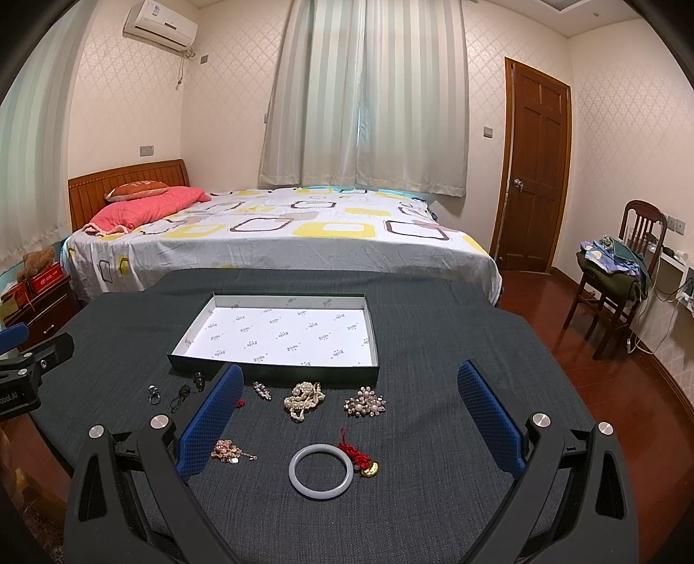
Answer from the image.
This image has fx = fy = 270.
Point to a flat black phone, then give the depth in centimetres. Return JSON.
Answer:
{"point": null, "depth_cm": null}
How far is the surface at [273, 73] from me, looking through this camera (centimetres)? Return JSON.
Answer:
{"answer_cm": 162.3}
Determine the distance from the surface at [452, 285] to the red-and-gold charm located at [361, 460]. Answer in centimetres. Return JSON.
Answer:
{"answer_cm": 57.0}
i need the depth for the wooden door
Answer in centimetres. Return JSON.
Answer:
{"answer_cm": 180.6}
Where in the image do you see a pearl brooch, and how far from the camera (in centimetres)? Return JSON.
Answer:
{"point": [364, 404], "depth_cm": 31.9}
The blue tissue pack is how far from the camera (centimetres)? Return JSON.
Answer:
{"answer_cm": null}
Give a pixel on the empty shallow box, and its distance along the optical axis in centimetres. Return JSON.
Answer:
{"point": [208, 365], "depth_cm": 34.4}
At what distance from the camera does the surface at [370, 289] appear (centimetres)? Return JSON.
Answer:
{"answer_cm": 66.2}
